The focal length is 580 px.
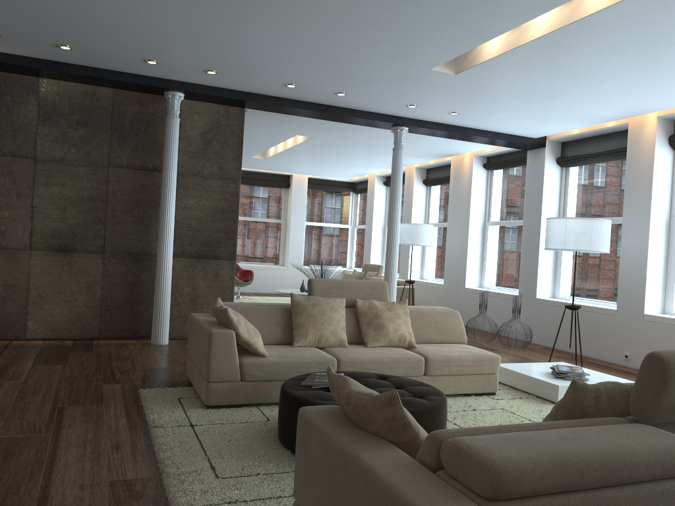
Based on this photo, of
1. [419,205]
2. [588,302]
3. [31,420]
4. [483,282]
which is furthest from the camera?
[419,205]

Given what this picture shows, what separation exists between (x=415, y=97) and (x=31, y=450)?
5161 millimetres

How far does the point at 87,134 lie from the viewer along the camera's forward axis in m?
6.62

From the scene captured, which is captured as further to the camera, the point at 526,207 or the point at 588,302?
the point at 526,207

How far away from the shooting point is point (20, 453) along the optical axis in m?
3.20

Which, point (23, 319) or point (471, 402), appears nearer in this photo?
point (471, 402)

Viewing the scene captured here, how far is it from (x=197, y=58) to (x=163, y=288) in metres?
2.58

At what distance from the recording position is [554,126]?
7.65m

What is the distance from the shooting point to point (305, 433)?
2235 millimetres

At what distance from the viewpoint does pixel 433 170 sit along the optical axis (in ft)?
39.3

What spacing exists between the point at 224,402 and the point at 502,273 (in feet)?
22.0

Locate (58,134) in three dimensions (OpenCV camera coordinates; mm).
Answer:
(-3106, -1324, 6504)

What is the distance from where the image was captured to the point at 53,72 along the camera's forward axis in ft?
20.2

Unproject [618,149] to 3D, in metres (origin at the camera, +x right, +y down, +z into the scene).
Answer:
(3.66, -1.35, 7.61)

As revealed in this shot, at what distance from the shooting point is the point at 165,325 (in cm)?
672

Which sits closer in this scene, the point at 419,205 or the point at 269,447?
the point at 269,447

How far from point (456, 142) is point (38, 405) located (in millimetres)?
7024

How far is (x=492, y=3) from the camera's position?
407 centimetres

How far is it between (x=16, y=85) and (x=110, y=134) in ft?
3.46

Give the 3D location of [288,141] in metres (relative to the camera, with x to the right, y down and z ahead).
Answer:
(-0.90, -2.04, 10.75)

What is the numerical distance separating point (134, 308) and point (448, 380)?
3.87 meters

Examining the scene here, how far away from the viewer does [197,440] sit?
139 inches

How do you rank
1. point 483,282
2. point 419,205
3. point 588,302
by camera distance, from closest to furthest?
point 588,302 → point 483,282 → point 419,205
